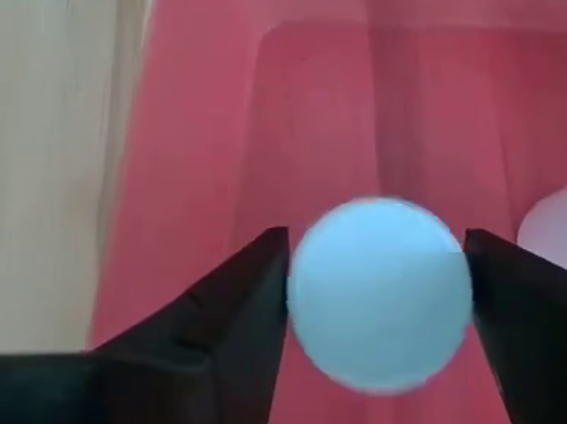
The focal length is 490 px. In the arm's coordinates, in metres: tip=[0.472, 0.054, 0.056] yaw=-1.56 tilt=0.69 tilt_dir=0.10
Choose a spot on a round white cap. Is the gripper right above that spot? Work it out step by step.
Round white cap: pixel (300, 289)
Going straight down, the gripper lands at: (386, 246)
Gap right in the image: about -0.017 m
Gap up in the image: about -0.010 m
Image right, in the arm's axes = (cos(yaw), sin(yaw)) = (cos(-1.56), sin(-1.56)) = (0.011, -1.000)
Image up, in the arm's axes = (-sin(yaw), cos(yaw)) = (1.000, 0.011)
Move = gap right * image right + gap up * image up = -0.017 * (0.011, -1.000) + (-0.010) * (1.000, 0.011) = (-0.010, 0.017) m
Goal = tip + move = (0.472, 0.054) + (-0.010, 0.017) = (0.462, 0.071) m
Distance to move = sqrt((-0.010)^2 + 0.017^2) = 0.01972 m
Lined up (within 0.02 m)? 0.01972 < 0.02, so yes
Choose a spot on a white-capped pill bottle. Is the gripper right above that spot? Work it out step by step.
White-capped pill bottle: pixel (377, 289)
Going straight down, the gripper lands at: (386, 246)
Gap right in the image: about -0.002 m
Gap up in the image: about -0.010 m
Image right, in the arm's axes = (cos(yaw), sin(yaw)) = (cos(-1.56), sin(-1.56)) = (0.011, -1.000)
Image up, in the arm's axes = (-sin(yaw), cos(yaw)) = (1.000, 0.011)
Move = gap right * image right + gap up * image up = -0.002 * (0.011, -1.000) + (-0.010) * (1.000, 0.011) = (-0.010, 0.002) m
Goal = tip + move = (0.472, 0.054) + (-0.010, 0.002) = (0.462, 0.056) m
Distance to move = sqrt((-0.010)^2 + 0.002^2) = 0.010 m
Lined up (within 0.02 m)? 0.010 < 0.02, so yes
